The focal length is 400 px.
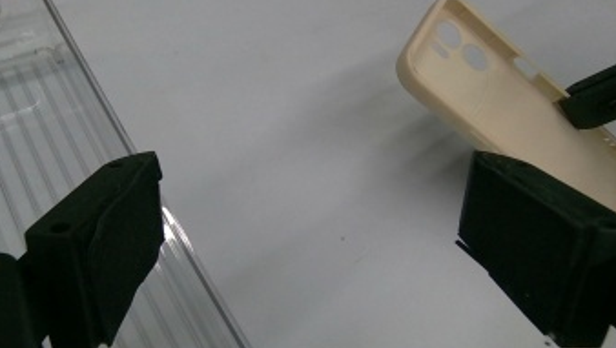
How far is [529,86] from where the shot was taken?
9.95 inches

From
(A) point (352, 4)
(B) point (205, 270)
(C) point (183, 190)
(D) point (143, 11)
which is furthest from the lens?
(A) point (352, 4)

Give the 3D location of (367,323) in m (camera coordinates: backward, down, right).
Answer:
(-0.213, 0.080, 0.031)

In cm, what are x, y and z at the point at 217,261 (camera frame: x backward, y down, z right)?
(-21.1, 4.7, -4.9)

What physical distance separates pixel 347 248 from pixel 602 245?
0.551 ft

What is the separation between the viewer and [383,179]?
0.263 metres

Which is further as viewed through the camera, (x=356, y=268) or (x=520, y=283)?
(x=356, y=268)

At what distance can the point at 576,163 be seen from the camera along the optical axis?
248 millimetres

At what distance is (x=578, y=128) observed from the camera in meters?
0.254

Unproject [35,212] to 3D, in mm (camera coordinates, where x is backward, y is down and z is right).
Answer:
(-200, 20, -144)

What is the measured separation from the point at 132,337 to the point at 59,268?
13.9 cm

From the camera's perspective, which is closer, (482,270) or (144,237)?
(144,237)

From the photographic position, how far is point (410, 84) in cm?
20.8

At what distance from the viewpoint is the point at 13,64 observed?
241mm

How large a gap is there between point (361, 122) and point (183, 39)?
14.4 cm

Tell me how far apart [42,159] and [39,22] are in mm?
115

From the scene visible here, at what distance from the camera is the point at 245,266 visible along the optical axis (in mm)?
213

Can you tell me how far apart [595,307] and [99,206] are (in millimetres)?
93

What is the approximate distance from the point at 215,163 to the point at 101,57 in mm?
113

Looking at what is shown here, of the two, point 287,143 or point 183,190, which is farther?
point 287,143

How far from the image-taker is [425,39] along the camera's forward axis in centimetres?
22.2

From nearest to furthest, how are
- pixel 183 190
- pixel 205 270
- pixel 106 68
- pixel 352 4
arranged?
pixel 205 270
pixel 183 190
pixel 106 68
pixel 352 4

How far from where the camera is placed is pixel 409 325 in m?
0.218
